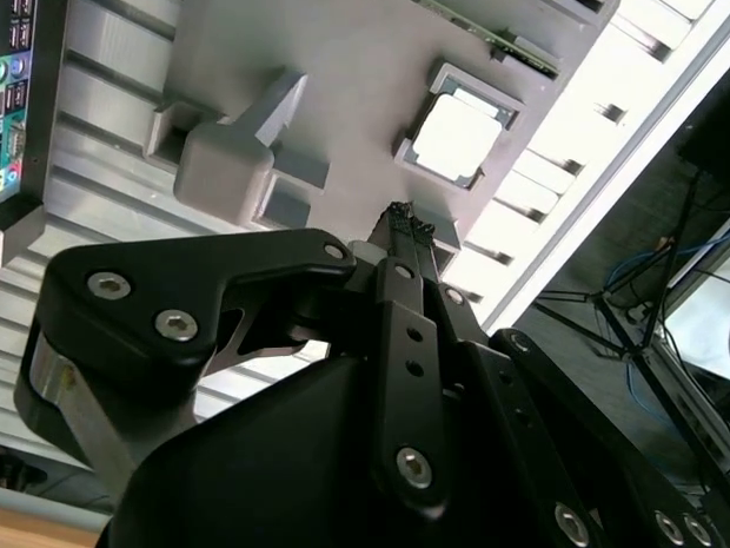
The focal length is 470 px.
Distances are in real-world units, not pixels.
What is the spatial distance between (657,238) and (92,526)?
1.477 meters

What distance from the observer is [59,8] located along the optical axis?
0.247 meters

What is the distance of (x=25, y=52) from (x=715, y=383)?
1.852 metres

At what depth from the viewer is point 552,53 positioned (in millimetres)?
264

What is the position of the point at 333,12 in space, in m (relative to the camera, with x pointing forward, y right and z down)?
(0.257, -0.017, -0.145)

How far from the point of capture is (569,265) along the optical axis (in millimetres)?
1333

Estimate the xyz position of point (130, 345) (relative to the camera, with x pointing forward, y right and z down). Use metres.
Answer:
(0.067, -0.034, 0.010)

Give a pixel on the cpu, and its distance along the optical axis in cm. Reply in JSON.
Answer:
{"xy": [456, 142], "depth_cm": 27.9}

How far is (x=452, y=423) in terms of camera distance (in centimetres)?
8.6

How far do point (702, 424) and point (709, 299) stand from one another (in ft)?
1.089

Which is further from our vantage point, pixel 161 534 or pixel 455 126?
pixel 455 126

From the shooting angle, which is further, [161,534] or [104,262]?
[104,262]

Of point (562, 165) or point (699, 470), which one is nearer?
point (562, 165)

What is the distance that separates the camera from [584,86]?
28.0cm

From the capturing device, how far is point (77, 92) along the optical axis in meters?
0.287

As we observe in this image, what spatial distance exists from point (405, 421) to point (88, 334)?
49mm

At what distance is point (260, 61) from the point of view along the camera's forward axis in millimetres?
272

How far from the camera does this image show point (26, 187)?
0.304m
